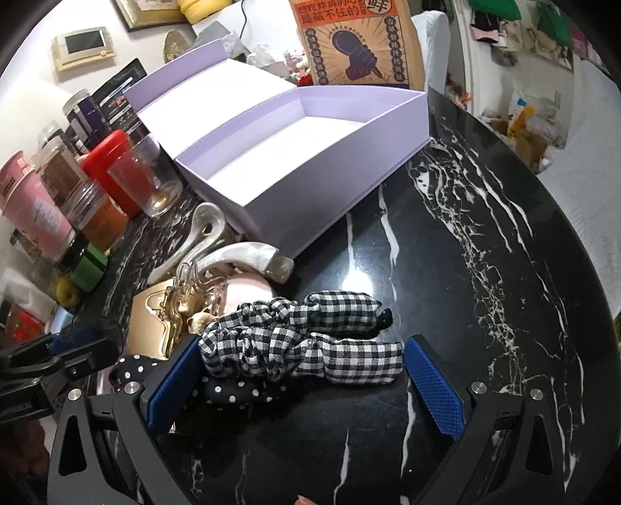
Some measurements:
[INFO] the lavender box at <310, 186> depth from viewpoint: 15 cm
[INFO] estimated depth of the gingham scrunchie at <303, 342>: 10 cm
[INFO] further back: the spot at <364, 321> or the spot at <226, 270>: The spot at <226, 270>
